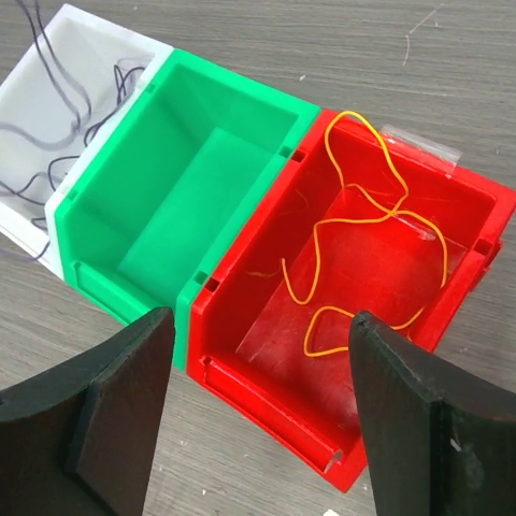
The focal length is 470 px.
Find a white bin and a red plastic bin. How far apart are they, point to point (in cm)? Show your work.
White bin: at (94, 45), depth ≈ 38.2 cm
Red plastic bin: at (302, 398), depth ≈ 30.0 cm
Gap in the image plane ≈ 31.5 cm
Depth gap = 38.2 - 30.0 = 8.2 cm
Total distance = sqrt(gap in the image plane^2 + depth gap^2) = sqrt(31.5^2 + 8.2^2) = 32.5 cm
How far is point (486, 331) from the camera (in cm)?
28.9
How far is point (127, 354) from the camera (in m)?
0.10
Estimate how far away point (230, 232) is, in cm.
26.7
